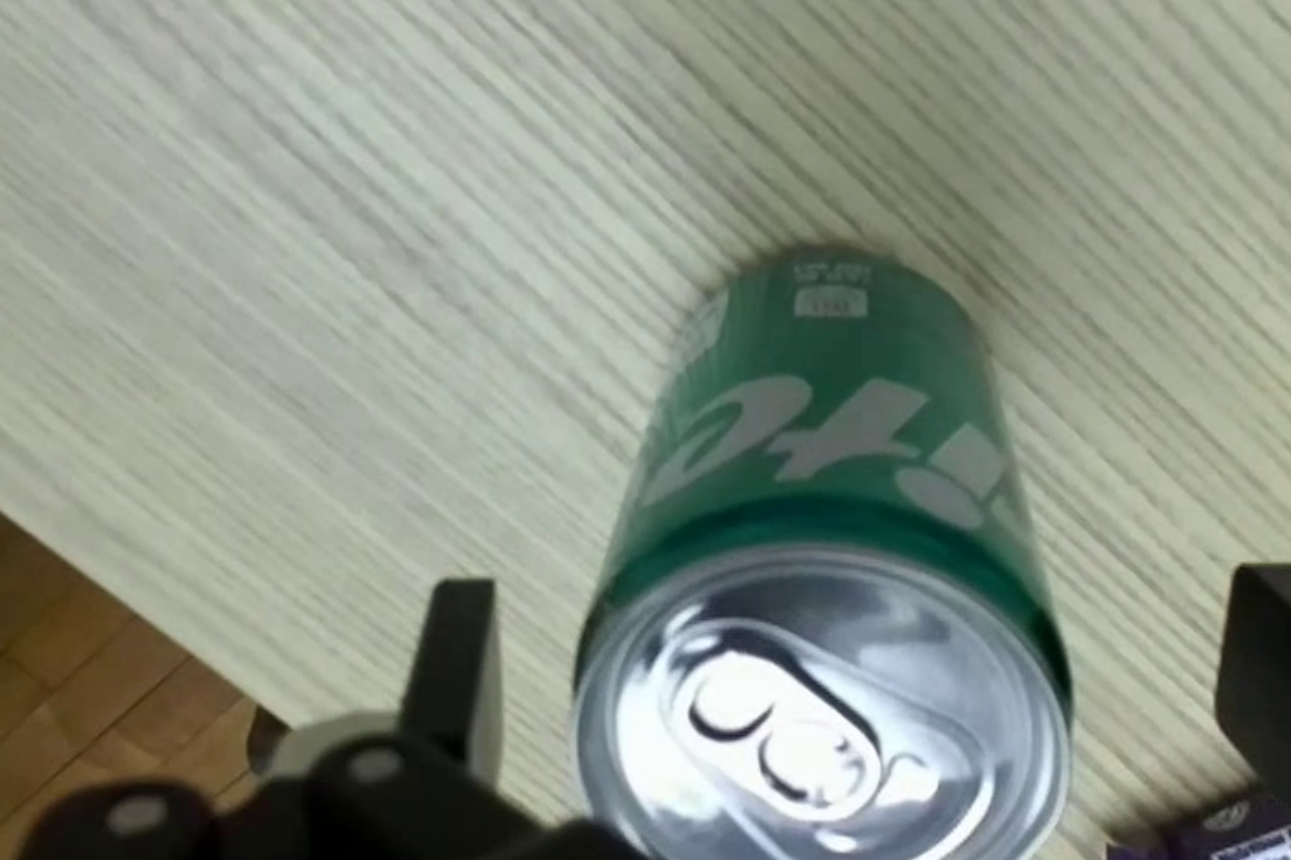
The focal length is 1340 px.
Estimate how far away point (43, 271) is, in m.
0.248
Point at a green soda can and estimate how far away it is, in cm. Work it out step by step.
Position in the image: (822, 684)
Edges: (588, 620), (1035, 559)
Size in the image = √((1035 − 588)² + (620 − 559)²) = 451 px
Real size ≈ 5.0 cm
Distance from the camera = focal length × real size / size in the image = 1340 × 5.0 / 451 = 14.9 cm
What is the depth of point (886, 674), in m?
0.141
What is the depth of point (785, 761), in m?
0.147
